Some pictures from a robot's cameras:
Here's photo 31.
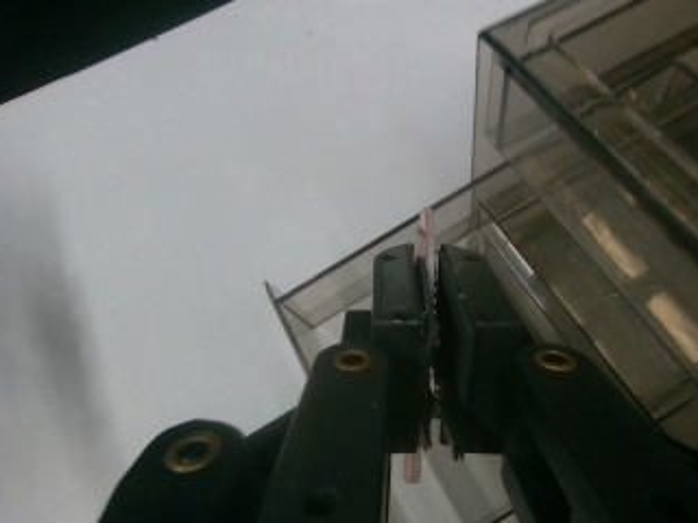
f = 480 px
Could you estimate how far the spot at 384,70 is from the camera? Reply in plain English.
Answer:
Relative to the camera, the spot at 384,70 sits at a depth of 0.247 meters.
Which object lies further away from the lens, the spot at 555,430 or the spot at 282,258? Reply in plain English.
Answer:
Comparing the spot at 555,430 with the spot at 282,258, the object at greater depth is the spot at 282,258.
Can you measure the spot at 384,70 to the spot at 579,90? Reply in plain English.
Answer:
The estimated distance from the spot at 579,90 to the spot at 384,70 is 0.173 meters.
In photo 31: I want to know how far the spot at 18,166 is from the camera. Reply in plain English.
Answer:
The estimated depth of the spot at 18,166 from the camera is 0.267 meters.
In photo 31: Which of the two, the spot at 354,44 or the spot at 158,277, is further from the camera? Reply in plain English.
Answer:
Of the pair the spot at 354,44 and the spot at 158,277, the one farther out is the spot at 354,44.
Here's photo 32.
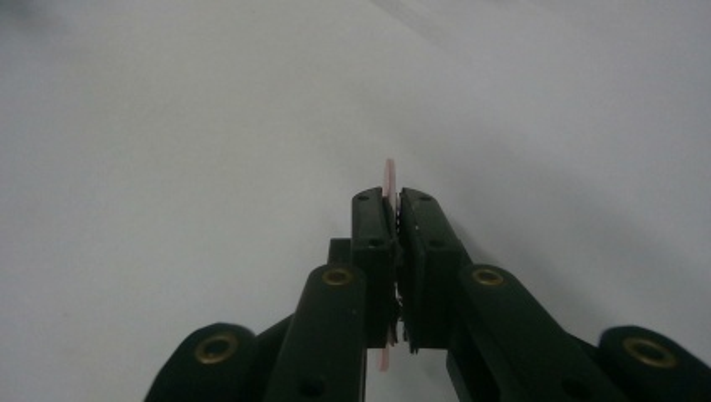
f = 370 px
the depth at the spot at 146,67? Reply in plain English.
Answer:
From where the picture was taken, the spot at 146,67 is about 0.205 meters away.
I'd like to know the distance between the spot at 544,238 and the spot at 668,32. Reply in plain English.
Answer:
From the spot at 544,238 to the spot at 668,32 it is 0.123 meters.
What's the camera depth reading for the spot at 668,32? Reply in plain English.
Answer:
The scene depth at the spot at 668,32 is 0.168 meters.
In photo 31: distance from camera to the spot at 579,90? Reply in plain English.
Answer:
Looking through the camera, the spot at 579,90 is about 0.089 meters away.
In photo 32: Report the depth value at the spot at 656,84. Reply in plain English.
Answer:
The estimated depth of the spot at 656,84 from the camera is 0.158 meters.
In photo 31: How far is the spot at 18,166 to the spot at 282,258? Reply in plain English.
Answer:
Going straight from the spot at 18,166 to the spot at 282,258 covers 0.168 meters.
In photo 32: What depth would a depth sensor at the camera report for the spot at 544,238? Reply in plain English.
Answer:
Judging by eye, the spot at 544,238 is 0.137 meters from the camera.
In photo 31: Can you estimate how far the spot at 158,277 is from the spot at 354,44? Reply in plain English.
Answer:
As the crow flies, the spot at 354,44 to the spot at 158,277 is 0.160 meters.
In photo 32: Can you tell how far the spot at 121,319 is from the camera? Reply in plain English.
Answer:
The range from the camera to the spot at 121,319 is 0.146 meters.
